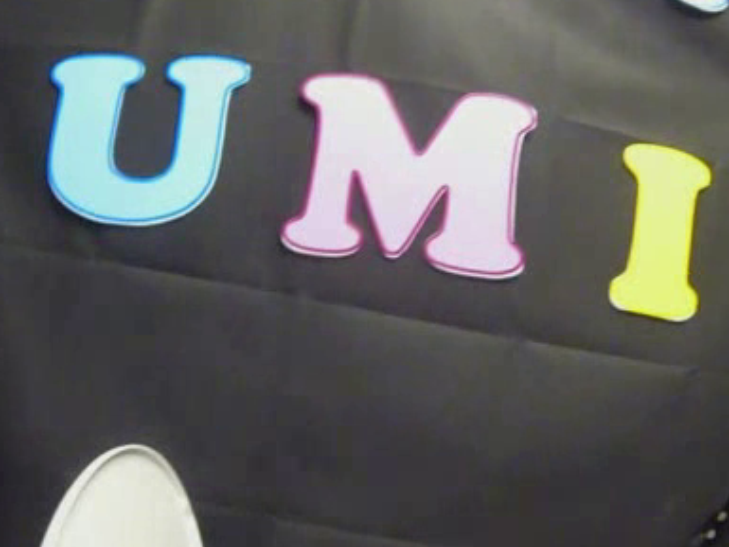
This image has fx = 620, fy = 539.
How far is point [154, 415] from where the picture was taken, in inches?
34.9 inches
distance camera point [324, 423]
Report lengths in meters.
0.894 meters
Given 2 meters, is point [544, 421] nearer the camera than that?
yes
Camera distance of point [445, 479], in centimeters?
89.2 centimeters
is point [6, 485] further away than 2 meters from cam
no
